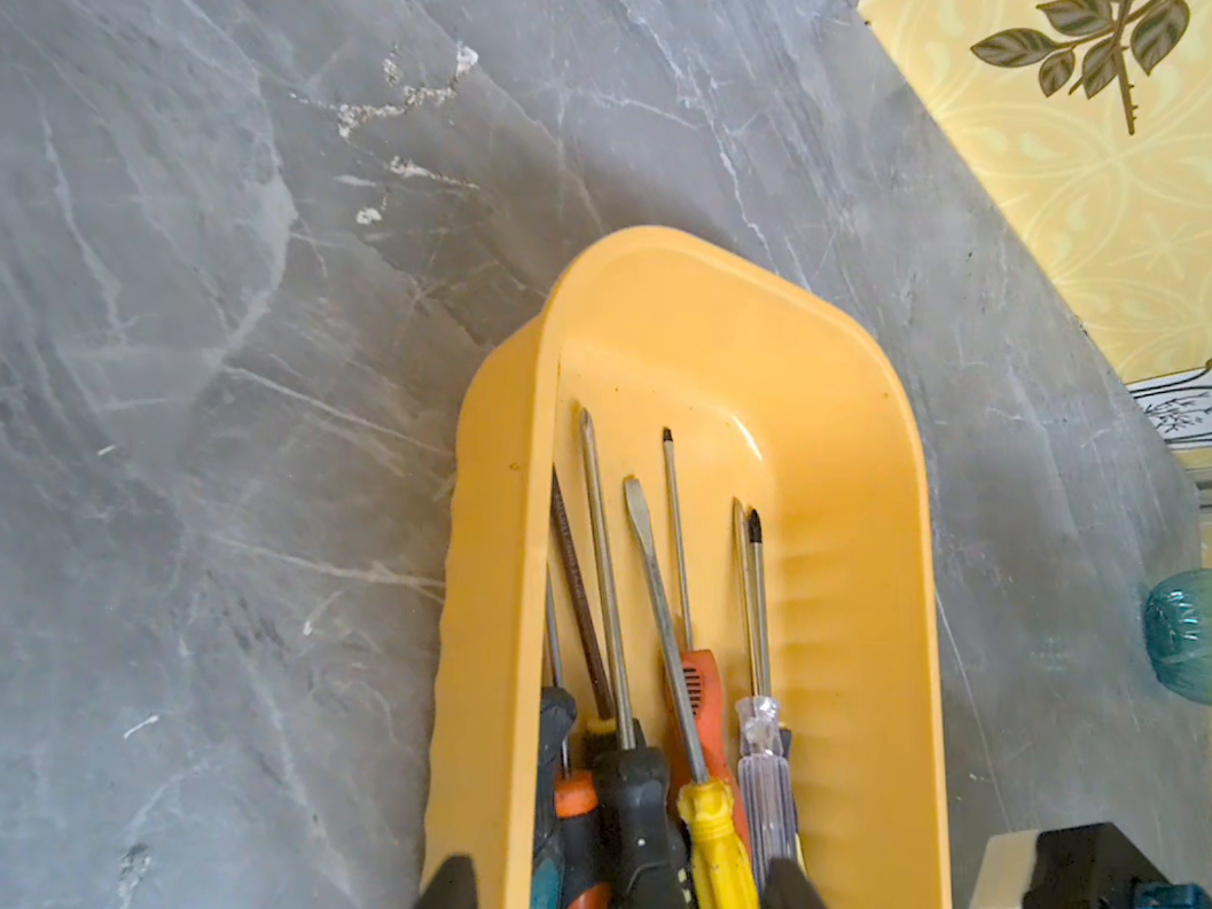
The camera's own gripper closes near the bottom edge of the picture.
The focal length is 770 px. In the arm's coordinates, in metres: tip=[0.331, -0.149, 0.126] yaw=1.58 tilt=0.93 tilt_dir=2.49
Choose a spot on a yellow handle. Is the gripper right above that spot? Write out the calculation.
Yellow handle: at (705, 798)
Spot straight below the gripper: (289, 775)
Offset right in the picture ≈ 0.110 m
Offset up in the picture ≈ -0.013 m
Picture right, in the arm's axes = (cos(yaw), sin(yaw)) = (cos(1.58), sin(1.58)) = (-0.009, 1.000)
Picture up, in the arm's axes = (-sin(yaw), cos(yaw)) = (-1.000, -0.009)
Move = offset right × picture right + offset up × picture up = 0.110 × (-0.009, 1.000) + (-0.013) × (-1.000, -0.009) = (0.012, 0.110) m
Target = tip + move = (0.331, -0.149) + (0.012, 0.110) = (0.343, -0.039) m
Length of the move = √(0.012² + 0.110²) = 0.111 m
Lined up (within 0.02 m)? 0.111 ≥ 0.02, so no
